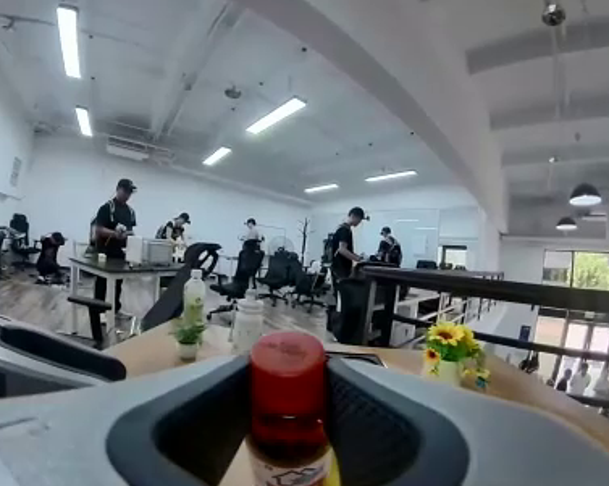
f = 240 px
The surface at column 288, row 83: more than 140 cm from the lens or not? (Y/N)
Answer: Y.
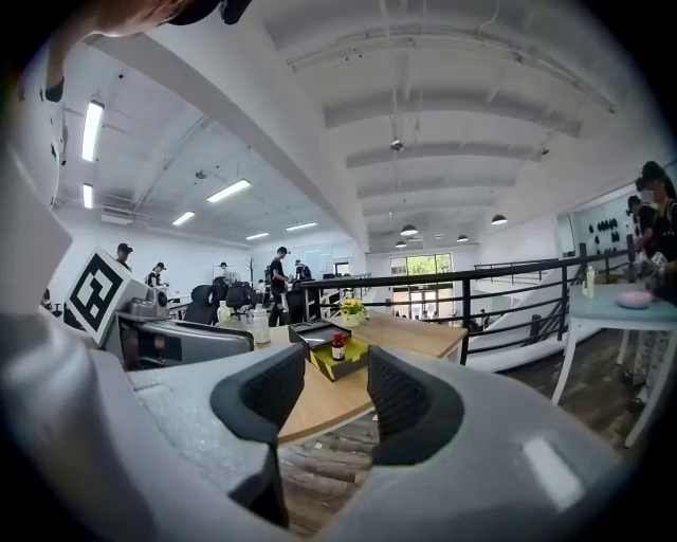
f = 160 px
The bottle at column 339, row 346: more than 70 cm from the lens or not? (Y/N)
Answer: N.
